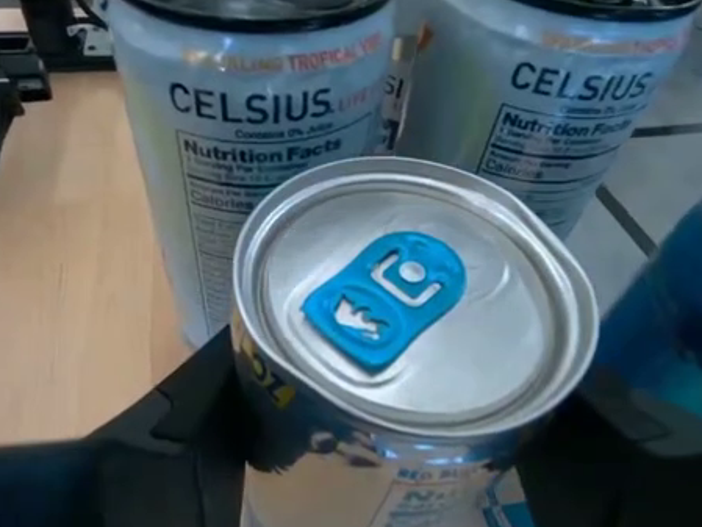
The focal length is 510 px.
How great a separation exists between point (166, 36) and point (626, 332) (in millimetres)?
110

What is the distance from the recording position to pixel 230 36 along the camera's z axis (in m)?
0.08

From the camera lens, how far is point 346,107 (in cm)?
9.6

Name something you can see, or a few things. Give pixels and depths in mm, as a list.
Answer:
- can [413, 302]: 75 mm

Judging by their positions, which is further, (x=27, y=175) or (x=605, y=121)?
(x=27, y=175)

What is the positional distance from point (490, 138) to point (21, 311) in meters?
0.39

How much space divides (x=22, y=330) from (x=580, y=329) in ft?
1.32

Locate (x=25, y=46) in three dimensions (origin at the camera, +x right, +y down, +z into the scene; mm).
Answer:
(-405, -271, 608)

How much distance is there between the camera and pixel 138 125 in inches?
3.97

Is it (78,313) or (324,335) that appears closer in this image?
(324,335)

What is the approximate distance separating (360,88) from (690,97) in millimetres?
3124

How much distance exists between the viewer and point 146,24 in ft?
0.28

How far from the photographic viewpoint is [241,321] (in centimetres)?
7.1

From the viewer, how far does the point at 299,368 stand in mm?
69

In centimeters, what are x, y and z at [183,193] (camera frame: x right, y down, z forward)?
(-3.5, -1.5, 10.5)

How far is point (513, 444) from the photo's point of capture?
0.07m

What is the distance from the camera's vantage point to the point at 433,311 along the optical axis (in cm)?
7.4

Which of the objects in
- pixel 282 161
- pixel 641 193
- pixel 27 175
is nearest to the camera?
pixel 282 161
